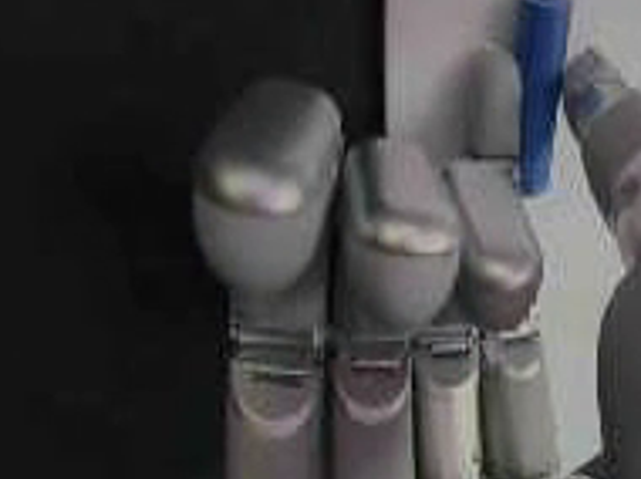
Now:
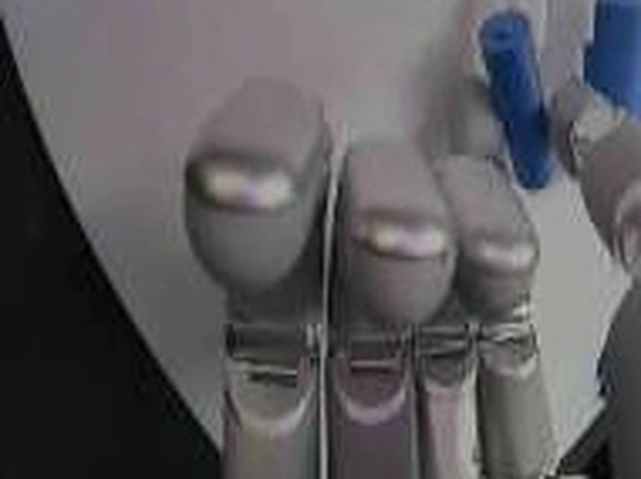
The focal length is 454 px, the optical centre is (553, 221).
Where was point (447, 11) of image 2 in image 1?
out of view
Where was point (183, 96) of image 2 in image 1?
out of view
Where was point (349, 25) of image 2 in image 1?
out of view
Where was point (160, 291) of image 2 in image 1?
[416, 106]
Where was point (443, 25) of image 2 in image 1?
out of view
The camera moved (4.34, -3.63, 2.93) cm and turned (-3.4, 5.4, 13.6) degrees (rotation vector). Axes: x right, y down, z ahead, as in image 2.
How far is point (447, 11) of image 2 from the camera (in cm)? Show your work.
Match in image 1: out of view, so can't triangulate
Estimated depth ≈ 12.6 cm
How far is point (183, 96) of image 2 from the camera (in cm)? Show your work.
Match in image 1: out of view, so can't triangulate
Estimated depth ≈ 8.0 cm
